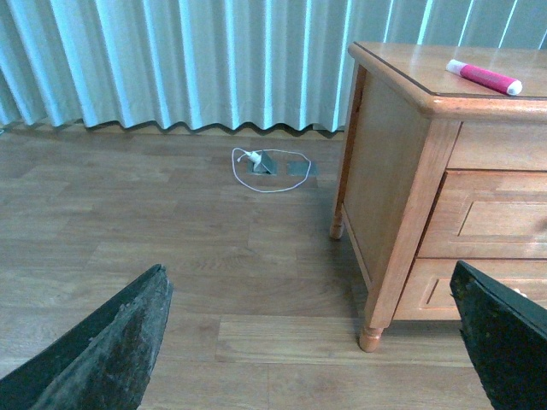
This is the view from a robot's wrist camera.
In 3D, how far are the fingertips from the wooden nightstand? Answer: I'd put it at 0.401 m.
